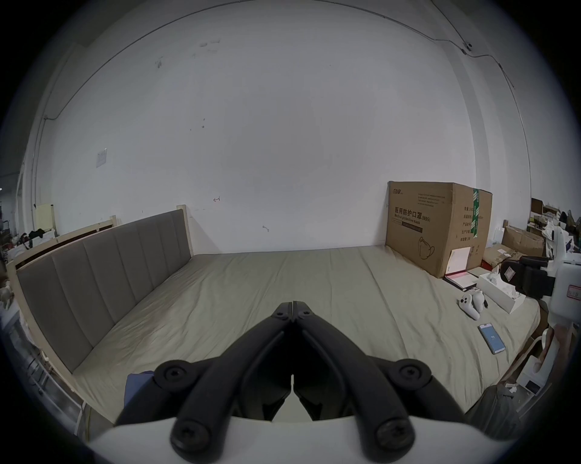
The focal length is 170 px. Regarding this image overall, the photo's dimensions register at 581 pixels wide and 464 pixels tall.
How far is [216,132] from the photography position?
987 mm

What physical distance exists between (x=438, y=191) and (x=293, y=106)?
103.2 centimetres

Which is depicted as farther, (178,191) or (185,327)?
(178,191)

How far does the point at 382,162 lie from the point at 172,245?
152.9 cm

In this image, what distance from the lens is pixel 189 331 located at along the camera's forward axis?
0.442m

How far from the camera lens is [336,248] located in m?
1.201

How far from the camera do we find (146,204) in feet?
3.486

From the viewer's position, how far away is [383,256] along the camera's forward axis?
1.002 meters

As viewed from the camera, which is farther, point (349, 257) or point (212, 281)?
point (349, 257)

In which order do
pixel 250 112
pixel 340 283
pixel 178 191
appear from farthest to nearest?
pixel 178 191 > pixel 250 112 > pixel 340 283

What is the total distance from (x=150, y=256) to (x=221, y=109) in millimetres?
1050

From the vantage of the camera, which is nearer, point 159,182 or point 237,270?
point 237,270

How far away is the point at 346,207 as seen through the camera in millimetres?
1164

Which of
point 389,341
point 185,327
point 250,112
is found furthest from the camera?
point 250,112

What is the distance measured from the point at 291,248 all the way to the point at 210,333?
32.89 inches

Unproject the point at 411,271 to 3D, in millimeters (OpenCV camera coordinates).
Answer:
(651, 210, 773)

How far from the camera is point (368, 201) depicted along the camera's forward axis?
1162 millimetres

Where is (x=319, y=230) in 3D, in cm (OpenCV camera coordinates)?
(20.2, -1.7, 119.3)

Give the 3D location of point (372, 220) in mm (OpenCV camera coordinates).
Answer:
(608, -89, 1199)

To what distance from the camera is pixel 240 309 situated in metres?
0.579

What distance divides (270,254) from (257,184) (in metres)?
0.477

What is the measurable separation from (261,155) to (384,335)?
114.5 centimetres

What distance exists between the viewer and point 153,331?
1.311 ft
